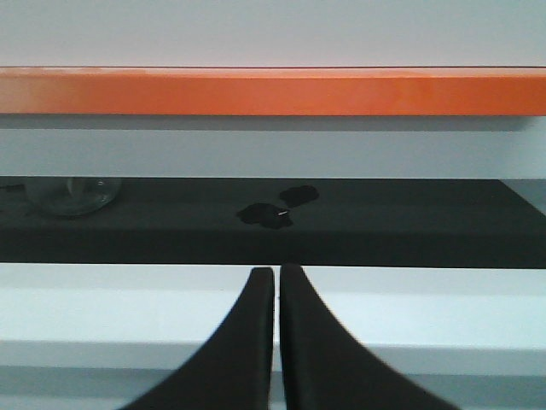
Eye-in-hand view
Say the depth of the white ledge at 129,308. Answer in centimetres. 23.8 centimetres.
How far back from the lens is the point at 341,67? Answer in centimetres. It's roughly 22.9 centimetres from the lens.
Please compute the straight-line distance between the white ledge at 129,308 and the point at 341,67. Answer in centimetres. Close to 17.8 centimetres.
